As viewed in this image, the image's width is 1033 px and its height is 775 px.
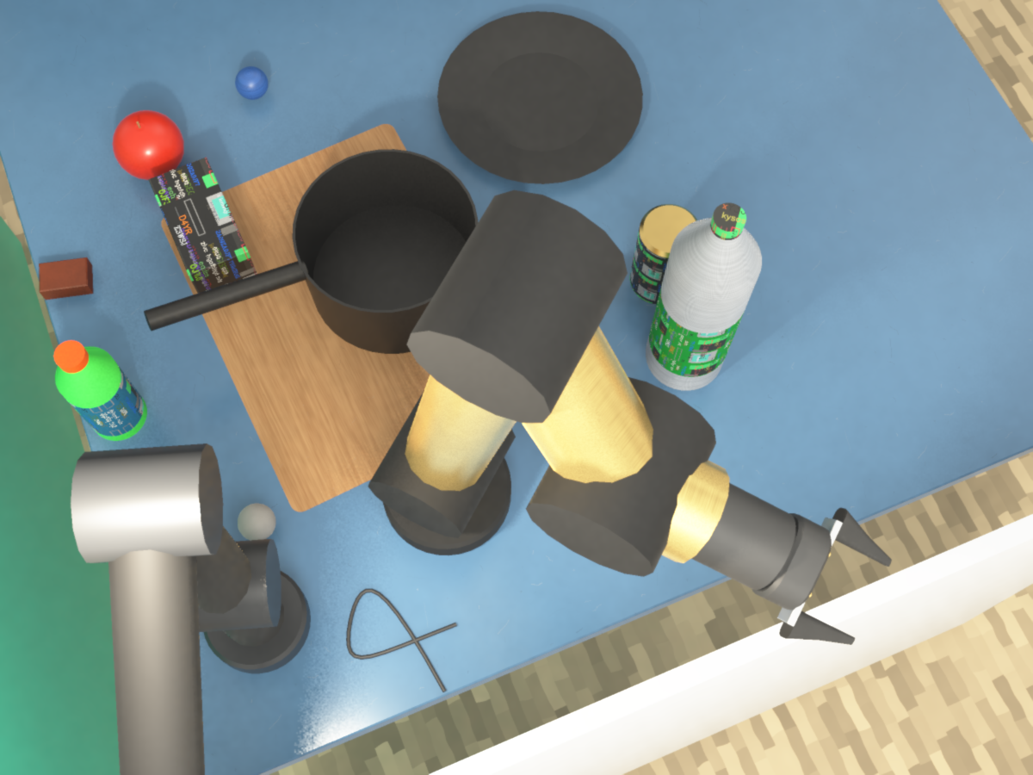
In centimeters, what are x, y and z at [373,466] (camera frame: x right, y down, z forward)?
(-15.6, 8.6, 135.3)

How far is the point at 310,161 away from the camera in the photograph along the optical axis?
1.496m

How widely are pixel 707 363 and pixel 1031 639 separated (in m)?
1.247

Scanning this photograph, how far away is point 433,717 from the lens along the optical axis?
216.5 centimetres

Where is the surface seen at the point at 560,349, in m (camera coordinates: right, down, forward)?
(0.028, -0.024, 0.780)

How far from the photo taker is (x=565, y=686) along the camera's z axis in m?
2.186

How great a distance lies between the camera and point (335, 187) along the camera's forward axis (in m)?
1.392

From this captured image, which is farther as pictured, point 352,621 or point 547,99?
point 547,99

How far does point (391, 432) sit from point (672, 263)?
38.0 cm

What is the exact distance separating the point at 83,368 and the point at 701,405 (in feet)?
2.146

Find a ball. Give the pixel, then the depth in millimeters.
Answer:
(251, 83), 1496 millimeters

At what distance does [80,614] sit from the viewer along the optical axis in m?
1.858

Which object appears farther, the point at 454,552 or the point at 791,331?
the point at 791,331

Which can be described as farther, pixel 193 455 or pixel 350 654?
pixel 350 654

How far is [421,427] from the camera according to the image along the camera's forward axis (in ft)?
3.499

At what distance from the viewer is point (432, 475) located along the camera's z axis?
1.141 m

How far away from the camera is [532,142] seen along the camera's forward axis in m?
1.504

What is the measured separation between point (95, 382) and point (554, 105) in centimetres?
64.5
